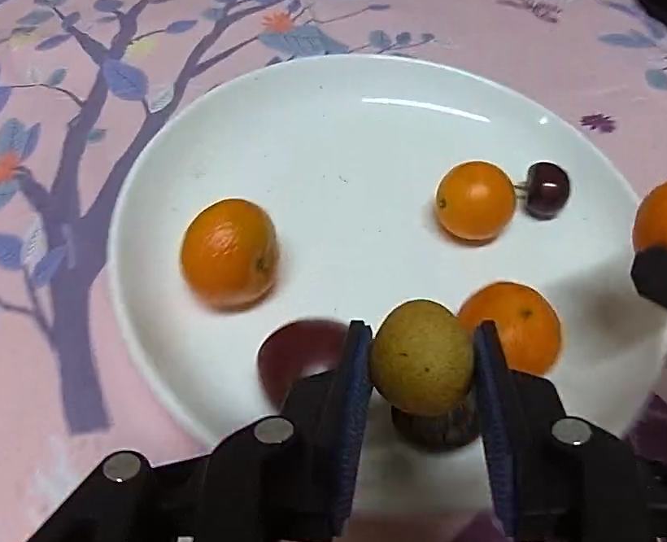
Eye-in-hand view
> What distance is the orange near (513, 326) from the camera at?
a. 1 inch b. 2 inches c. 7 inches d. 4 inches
c. 7 inches
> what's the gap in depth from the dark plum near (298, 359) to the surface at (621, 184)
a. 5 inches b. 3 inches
b. 3 inches
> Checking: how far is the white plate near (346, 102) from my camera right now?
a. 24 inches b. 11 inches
b. 11 inches
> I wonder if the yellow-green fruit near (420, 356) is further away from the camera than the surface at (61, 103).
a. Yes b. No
b. No
